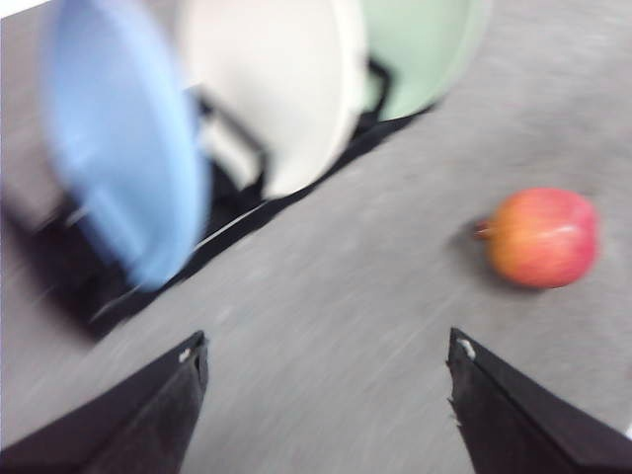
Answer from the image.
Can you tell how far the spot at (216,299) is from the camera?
It's roughly 36.6 cm from the lens.
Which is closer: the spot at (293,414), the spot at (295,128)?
The spot at (293,414) is closer to the camera.
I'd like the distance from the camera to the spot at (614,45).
58.3 cm, roughly.
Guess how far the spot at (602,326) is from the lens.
Looks like 36.2 cm.
